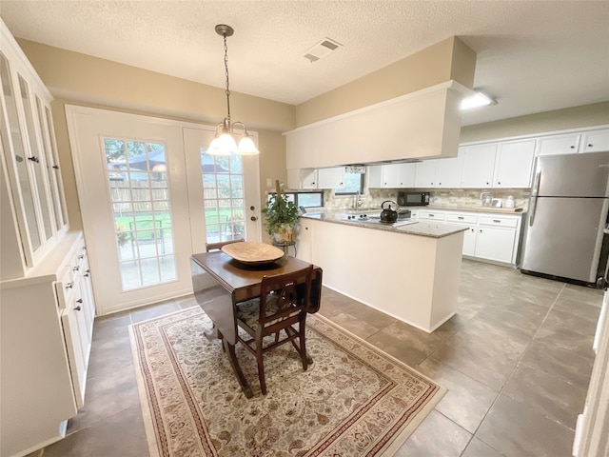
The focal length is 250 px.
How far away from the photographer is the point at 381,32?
1.91 metres

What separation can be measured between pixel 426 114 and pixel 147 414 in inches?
120

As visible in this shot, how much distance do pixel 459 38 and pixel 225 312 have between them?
2723 millimetres

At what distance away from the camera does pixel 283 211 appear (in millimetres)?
3324

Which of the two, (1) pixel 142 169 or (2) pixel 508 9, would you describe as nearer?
(2) pixel 508 9

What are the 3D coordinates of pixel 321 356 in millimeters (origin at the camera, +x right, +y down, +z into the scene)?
(137, 1051, 2051)

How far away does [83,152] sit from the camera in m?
2.47

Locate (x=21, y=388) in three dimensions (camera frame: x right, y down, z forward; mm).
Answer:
(-1443, 817, 1273)

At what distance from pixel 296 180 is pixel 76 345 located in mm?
3021

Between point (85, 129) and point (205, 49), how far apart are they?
146 cm

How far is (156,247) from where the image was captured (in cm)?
297

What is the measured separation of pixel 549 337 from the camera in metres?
2.27

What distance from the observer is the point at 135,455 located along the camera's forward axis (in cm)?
131

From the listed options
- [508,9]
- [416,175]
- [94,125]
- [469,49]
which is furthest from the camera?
[416,175]

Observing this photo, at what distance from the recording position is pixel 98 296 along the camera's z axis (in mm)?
2701

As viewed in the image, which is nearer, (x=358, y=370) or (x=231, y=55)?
(x=358, y=370)

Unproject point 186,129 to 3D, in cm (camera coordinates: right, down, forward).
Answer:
(-141, -119, 299)

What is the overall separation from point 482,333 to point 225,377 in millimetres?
2308

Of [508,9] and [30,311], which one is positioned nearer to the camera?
[30,311]

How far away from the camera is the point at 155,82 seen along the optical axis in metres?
2.53

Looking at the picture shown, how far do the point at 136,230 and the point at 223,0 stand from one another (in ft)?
7.78

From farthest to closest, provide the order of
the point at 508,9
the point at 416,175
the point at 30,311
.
1. the point at 416,175
2. the point at 508,9
3. the point at 30,311

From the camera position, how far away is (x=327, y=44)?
2061mm
